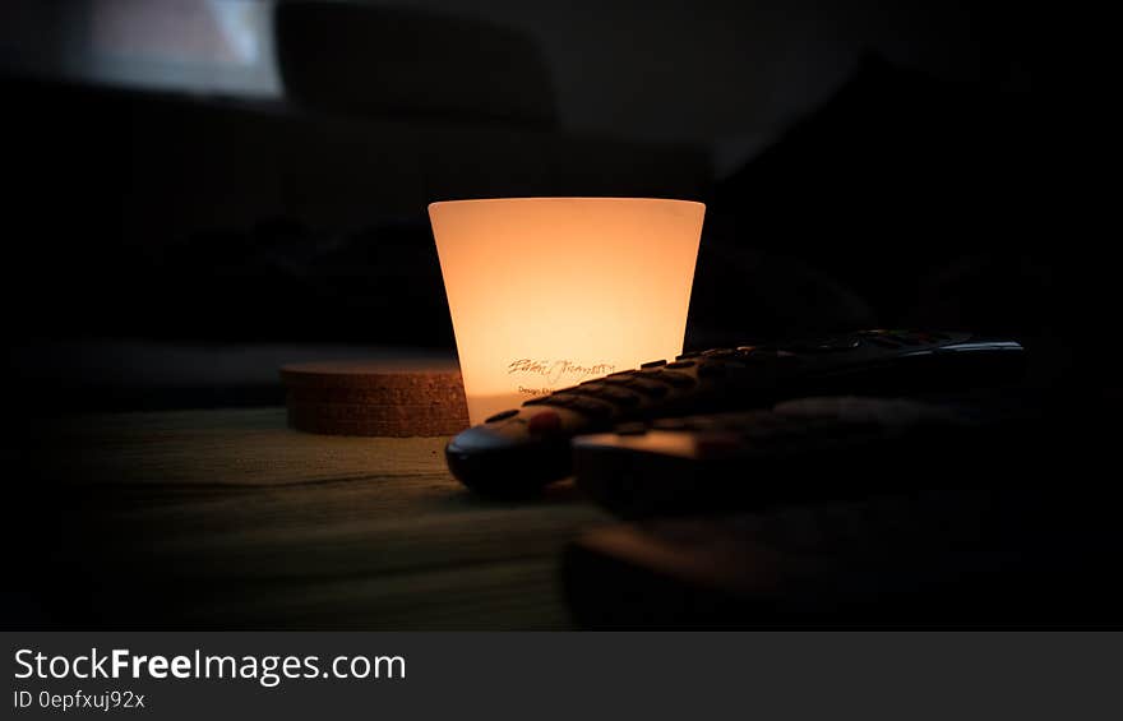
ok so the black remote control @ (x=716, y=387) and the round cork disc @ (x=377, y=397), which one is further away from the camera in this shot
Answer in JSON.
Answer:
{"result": "round cork disc"}
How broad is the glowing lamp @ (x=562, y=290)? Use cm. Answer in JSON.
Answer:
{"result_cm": 8.3}
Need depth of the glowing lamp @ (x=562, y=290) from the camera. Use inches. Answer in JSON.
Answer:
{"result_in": 20.9}
